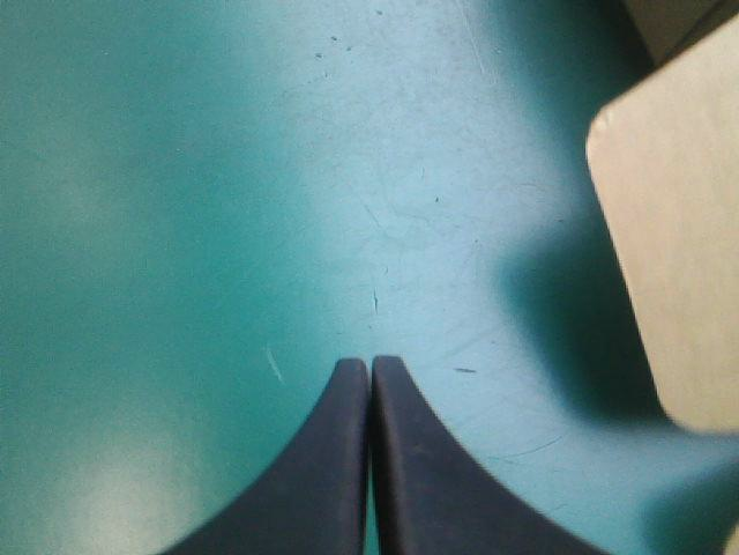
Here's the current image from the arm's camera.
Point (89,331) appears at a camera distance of 26.9 centimetres.
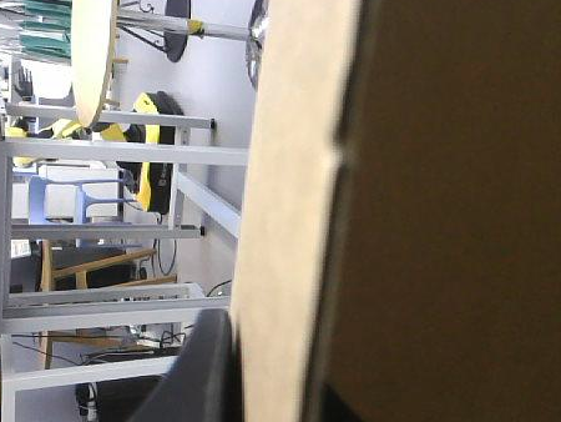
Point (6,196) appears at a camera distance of 180.9 centimetres.
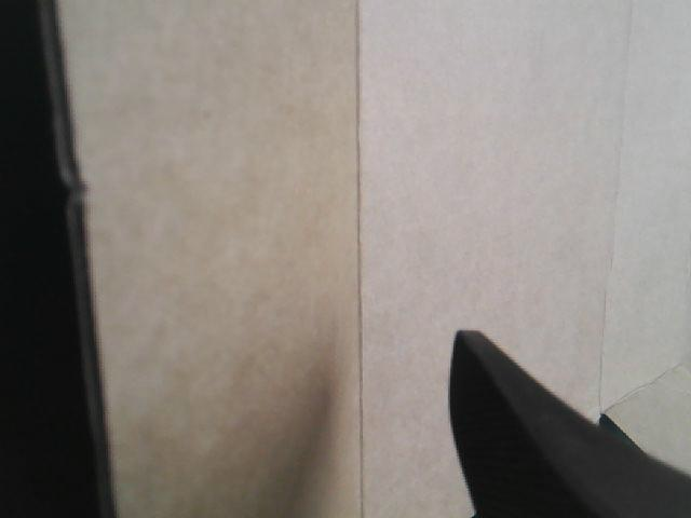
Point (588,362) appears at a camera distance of 28.7 centimetres.
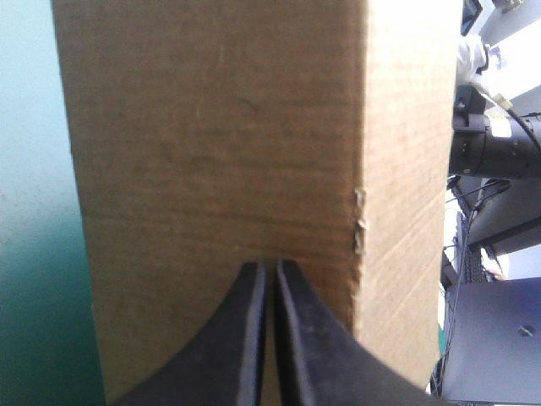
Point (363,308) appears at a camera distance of 11.6 centimetres.
